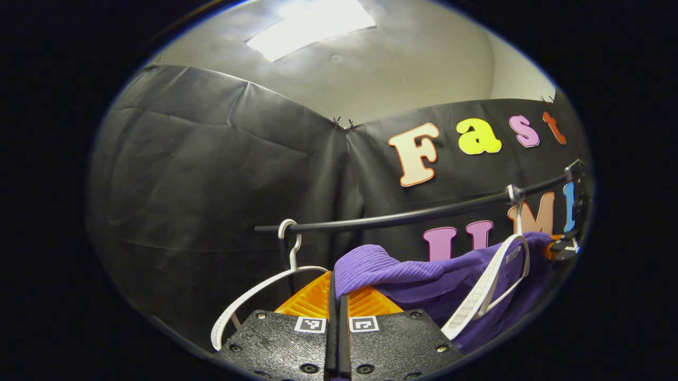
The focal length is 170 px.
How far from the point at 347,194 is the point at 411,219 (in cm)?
61.2

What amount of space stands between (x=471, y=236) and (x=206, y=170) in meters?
0.957

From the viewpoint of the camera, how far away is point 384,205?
805mm

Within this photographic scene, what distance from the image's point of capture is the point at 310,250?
518 mm

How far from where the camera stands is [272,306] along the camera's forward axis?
342mm

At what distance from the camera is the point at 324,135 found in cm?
82.5

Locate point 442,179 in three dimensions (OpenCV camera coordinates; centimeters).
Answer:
(46.5, -7.2, 66.8)

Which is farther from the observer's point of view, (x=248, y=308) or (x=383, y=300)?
(x=248, y=308)

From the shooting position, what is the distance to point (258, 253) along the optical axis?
37.9cm

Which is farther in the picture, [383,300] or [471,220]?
[471,220]

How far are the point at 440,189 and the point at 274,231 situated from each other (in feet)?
2.299

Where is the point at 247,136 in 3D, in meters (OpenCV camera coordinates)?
(-0.294, -0.207, 0.453)

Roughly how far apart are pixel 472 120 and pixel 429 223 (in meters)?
0.653

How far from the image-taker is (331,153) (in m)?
0.821

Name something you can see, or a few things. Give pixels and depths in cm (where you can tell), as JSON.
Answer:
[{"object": "black rail", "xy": [402, 216], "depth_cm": 20.3}, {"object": "purple ribbed garment", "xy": [424, 275]}, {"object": "white hanger", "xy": [492, 286]}]

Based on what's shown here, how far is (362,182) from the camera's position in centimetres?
90.8

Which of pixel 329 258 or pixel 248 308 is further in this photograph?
pixel 329 258

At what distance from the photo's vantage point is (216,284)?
25.2 centimetres
